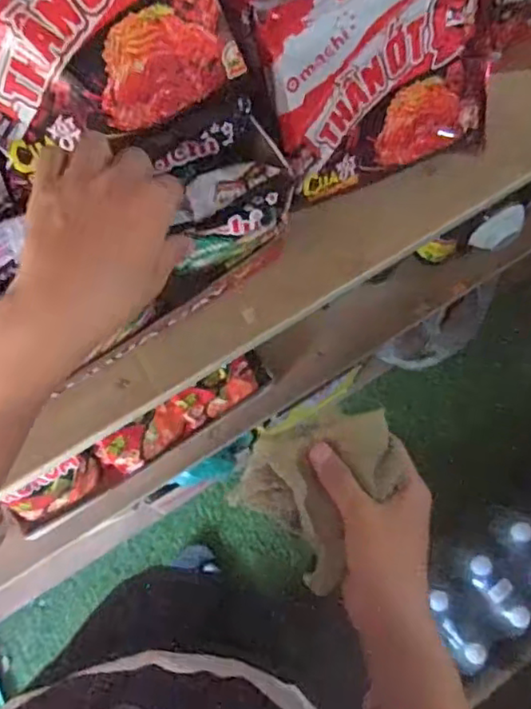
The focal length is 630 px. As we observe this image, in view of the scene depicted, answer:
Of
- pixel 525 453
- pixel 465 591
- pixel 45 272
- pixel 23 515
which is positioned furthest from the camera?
pixel 525 453

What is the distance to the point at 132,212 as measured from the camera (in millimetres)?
321

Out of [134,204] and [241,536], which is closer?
[134,204]

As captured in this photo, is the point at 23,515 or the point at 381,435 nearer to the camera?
the point at 381,435

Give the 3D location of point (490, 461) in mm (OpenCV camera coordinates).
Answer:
(448, 211, 1269)

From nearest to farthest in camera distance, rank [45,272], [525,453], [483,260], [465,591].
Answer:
[45,272]
[483,260]
[465,591]
[525,453]

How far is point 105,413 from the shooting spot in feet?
1.63

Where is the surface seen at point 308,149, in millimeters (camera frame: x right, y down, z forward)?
(34, -161, 481)

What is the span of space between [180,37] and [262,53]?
0.06m

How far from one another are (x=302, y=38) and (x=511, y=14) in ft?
0.68

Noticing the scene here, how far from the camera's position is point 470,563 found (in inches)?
42.38

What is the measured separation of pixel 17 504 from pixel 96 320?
0.56 metres

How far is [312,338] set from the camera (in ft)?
3.13

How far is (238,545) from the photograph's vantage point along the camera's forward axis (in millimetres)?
1346

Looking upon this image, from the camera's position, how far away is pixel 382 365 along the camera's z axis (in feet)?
4.42

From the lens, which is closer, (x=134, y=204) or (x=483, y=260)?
(x=134, y=204)

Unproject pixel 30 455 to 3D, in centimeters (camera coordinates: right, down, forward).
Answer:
(-17.7, 7.5, 48.0)

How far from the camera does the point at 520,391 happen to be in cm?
127.2

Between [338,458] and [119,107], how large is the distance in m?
0.28

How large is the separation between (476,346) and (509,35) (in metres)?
0.84

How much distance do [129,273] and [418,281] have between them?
0.72 metres

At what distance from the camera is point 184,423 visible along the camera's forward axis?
0.86 m

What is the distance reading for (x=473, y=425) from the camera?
1310mm
